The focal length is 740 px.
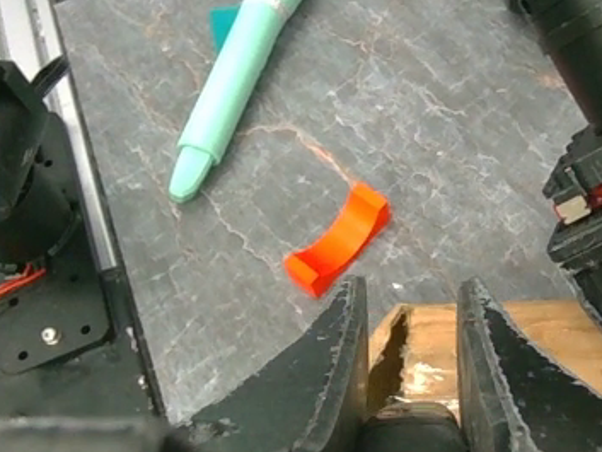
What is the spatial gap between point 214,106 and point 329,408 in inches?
18.63

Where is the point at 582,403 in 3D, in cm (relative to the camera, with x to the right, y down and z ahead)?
(3.2, 2.0, 8.0)

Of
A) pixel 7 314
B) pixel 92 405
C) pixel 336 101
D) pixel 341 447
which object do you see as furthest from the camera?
pixel 336 101

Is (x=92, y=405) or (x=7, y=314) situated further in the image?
(x=7, y=314)

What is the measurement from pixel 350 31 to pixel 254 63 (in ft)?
0.282

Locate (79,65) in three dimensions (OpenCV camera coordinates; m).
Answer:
(-0.174, -0.129, 0.625)

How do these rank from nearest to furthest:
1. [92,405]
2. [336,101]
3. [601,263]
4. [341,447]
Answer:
[341,447], [601,263], [92,405], [336,101]

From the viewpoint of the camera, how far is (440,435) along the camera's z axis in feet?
0.329

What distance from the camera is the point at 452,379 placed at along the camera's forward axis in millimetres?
247

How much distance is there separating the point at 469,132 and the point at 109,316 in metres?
0.274

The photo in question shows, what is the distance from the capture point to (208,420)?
0.082 m

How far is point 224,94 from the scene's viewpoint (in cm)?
54.5

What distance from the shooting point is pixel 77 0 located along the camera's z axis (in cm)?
66.4

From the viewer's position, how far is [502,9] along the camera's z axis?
0.572 meters

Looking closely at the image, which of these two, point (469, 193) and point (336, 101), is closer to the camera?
point (469, 193)

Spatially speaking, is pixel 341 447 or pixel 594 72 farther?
pixel 594 72

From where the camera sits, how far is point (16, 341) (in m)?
0.499

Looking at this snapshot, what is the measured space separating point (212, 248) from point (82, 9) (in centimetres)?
27.2

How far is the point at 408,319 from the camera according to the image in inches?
10.52

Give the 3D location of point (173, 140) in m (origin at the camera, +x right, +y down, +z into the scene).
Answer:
(-0.092, -0.064, 0.570)

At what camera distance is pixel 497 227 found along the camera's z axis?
1.583 feet

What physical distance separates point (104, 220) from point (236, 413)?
481mm

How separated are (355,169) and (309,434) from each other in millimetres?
458
